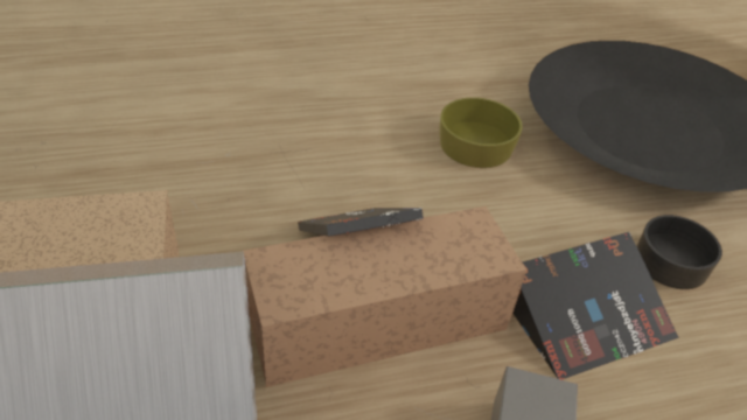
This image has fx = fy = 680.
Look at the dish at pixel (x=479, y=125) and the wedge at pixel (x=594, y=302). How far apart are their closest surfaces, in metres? About 0.091 m
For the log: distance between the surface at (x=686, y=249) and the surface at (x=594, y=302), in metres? About 0.082 m
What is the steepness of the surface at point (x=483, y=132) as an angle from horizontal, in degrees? About 0 degrees
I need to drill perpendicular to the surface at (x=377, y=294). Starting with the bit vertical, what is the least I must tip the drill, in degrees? About 1 degree
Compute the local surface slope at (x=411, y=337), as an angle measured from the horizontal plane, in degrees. About 90 degrees
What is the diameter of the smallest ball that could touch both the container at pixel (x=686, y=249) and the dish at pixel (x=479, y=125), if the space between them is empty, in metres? About 0.091 m
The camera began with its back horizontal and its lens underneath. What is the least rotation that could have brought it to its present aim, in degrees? About 47 degrees
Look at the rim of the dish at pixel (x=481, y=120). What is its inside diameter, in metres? About 0.048 m
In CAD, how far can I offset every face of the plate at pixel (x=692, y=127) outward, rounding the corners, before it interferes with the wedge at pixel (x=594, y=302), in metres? About 0.052 m
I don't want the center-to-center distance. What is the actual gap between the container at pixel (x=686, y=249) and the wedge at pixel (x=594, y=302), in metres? About 0.011 m
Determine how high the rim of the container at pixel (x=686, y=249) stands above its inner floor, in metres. About 0.013 m
